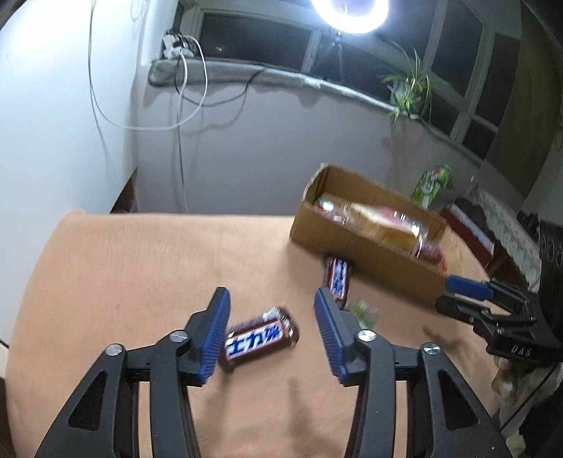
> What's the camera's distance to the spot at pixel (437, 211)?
0.850 metres
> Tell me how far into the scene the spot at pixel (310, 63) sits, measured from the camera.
0.571 metres
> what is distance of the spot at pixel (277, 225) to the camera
0.314 metres
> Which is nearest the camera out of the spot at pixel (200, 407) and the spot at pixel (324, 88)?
the spot at pixel (200, 407)
